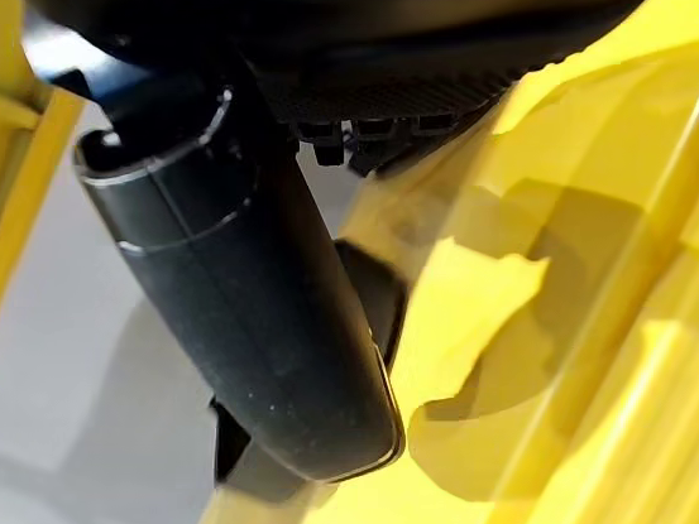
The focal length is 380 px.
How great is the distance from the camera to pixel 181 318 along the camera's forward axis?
60 mm

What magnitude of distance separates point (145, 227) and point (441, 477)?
115mm

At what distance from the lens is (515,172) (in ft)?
0.531

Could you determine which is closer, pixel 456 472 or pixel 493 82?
pixel 493 82

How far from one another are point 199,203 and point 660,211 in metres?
0.103

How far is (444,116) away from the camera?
83mm

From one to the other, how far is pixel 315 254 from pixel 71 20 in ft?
0.148

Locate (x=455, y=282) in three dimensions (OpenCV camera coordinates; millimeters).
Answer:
(46, 9, 167)

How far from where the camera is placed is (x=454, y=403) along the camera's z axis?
0.434 ft

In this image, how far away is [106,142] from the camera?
0.053 metres

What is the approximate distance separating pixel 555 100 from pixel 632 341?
0.363 feet

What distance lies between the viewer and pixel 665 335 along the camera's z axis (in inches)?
3.13

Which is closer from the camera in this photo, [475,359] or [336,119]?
[336,119]

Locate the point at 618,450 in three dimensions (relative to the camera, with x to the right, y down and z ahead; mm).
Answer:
(54, 38, 79)

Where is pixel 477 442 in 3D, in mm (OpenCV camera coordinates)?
(37, 53, 115)

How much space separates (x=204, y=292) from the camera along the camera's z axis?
0.058 metres

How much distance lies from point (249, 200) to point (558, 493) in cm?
9.0

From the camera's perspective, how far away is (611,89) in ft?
0.424

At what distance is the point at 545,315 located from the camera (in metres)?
0.112

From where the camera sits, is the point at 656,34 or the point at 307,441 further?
the point at 656,34
